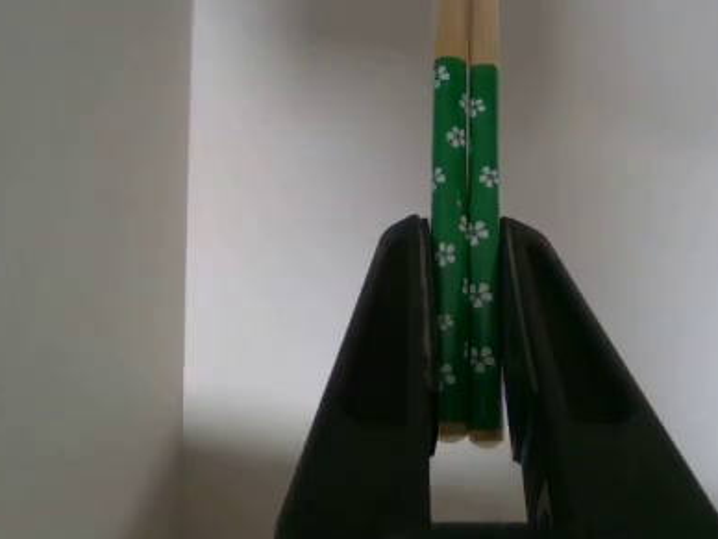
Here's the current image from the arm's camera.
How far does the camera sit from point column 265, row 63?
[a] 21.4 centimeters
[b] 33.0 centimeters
[a]
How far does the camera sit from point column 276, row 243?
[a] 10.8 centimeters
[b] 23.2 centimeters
[b]
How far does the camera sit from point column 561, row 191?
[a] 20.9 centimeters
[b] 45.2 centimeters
[a]
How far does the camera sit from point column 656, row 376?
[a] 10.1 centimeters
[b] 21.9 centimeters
[b]
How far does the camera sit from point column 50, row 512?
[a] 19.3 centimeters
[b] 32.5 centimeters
[a]
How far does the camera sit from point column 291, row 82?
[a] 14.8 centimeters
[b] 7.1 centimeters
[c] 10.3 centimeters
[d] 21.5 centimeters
[d]
